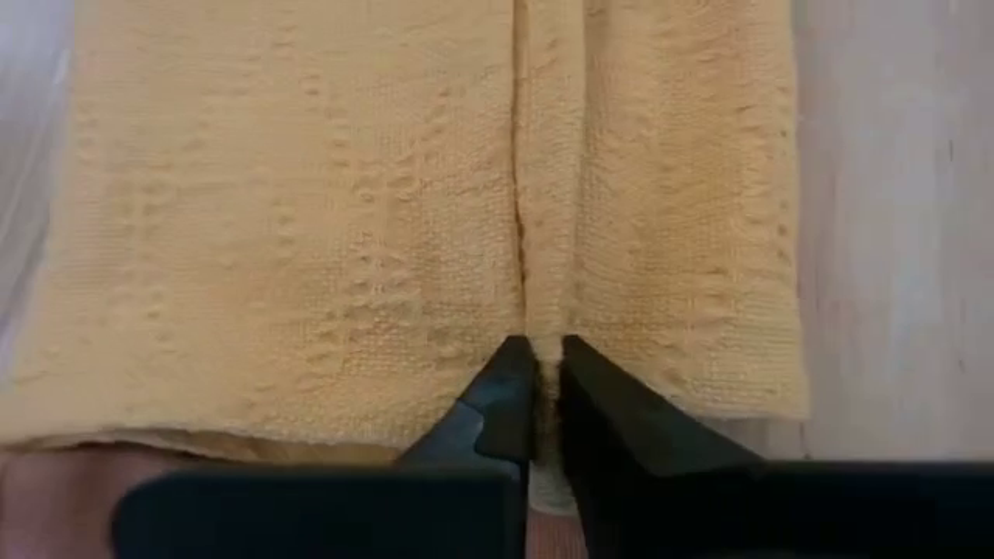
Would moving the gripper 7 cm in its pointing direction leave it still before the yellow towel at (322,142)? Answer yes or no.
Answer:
No.
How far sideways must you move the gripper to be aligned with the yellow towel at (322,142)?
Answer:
Left by 5.6 cm.
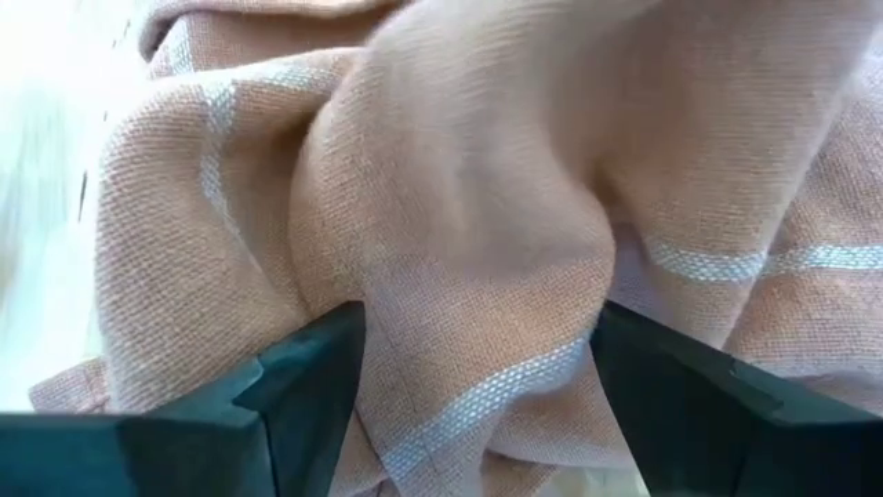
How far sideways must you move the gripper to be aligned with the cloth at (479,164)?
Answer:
Left by 0.3 cm.
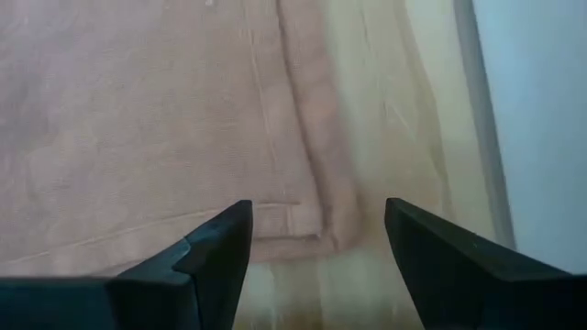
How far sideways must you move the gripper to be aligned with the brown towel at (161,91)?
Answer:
Left by 7.6 cm.
